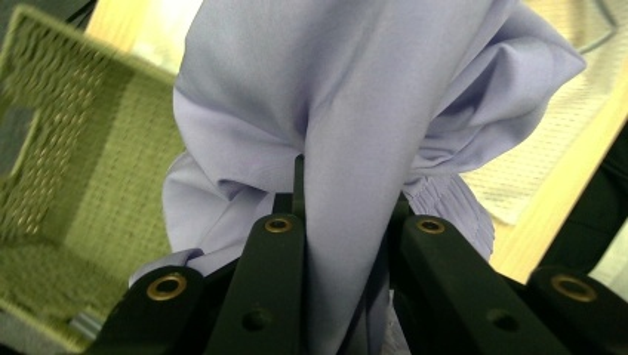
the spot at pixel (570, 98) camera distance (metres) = 0.33
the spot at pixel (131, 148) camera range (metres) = 0.39
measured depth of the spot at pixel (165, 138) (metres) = 0.39
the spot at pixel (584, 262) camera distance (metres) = 0.33
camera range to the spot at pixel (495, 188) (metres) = 0.34
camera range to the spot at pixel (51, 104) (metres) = 0.35
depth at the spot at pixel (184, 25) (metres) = 0.38
